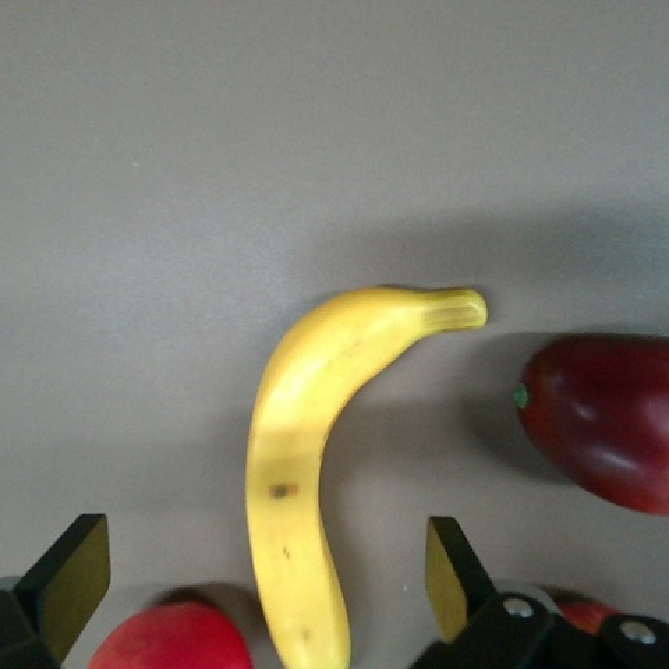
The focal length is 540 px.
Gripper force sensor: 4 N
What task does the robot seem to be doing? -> It seems to be reaching in to pick up a piece of fruit with its gripper.
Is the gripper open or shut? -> Open
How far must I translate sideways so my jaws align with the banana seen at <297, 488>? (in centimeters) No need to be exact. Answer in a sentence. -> The left/right displacement of the banana seen at <297, 488> relative to the tool tip is 1 centimeter right.
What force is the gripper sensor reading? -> 4 N
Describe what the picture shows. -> A yellow banana lies on a plain grey surface between two gripper jaws, with a shiny dark red fruit-like object to the right and parts of other red objects along the bottom edge.
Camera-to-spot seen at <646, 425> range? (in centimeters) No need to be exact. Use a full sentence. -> The distance from the camera to the spot seen at <646, 425> comes out to 18 centimeters.
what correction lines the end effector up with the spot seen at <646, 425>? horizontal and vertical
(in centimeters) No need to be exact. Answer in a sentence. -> The planar move that aligns the end effector with the spot seen at <646, 425> is 12 centimeters right and 3 centimeters up.
